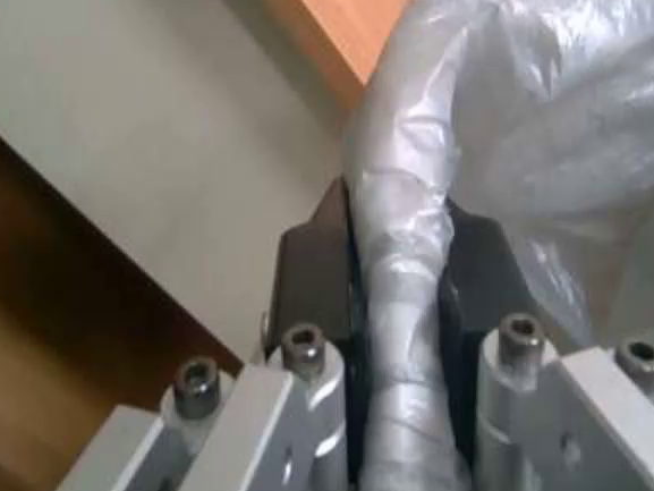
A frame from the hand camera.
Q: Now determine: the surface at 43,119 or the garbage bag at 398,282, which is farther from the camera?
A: the surface at 43,119
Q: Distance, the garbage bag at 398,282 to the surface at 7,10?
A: ~0.237 metres
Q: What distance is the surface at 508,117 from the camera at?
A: ~0.143 metres
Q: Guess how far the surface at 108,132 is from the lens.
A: ~0.285 metres
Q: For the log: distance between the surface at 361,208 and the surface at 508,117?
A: ~0.054 metres
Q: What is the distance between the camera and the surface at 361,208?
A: ~0.114 metres
